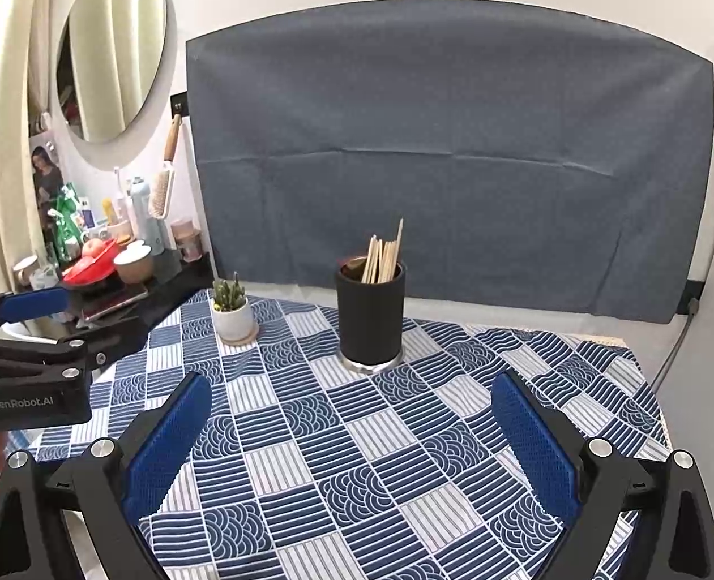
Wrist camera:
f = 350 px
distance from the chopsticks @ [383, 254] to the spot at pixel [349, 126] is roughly 262 millimeters
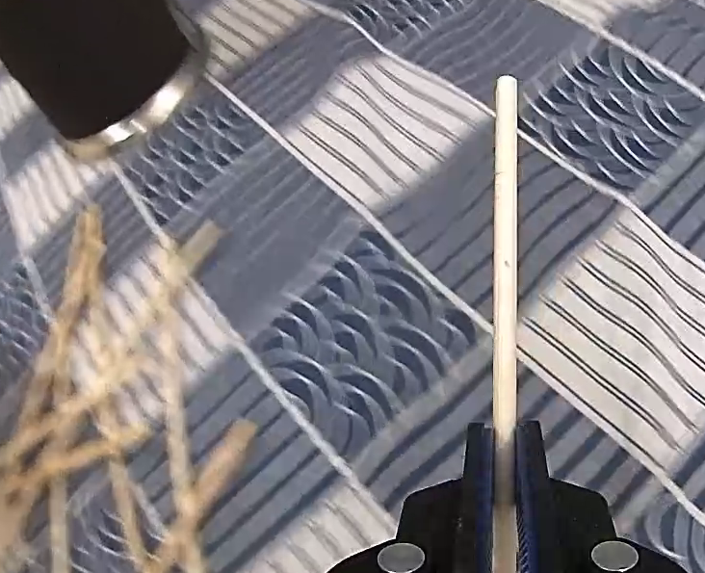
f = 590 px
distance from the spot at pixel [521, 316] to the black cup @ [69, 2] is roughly 259 millimeters
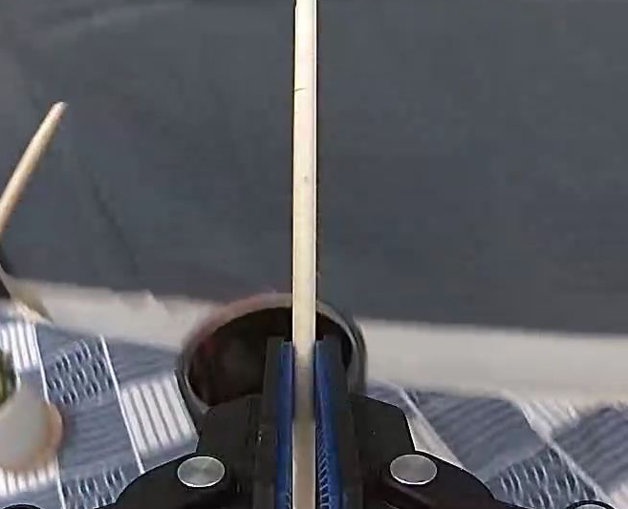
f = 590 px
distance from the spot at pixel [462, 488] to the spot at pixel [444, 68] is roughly 343 millimeters
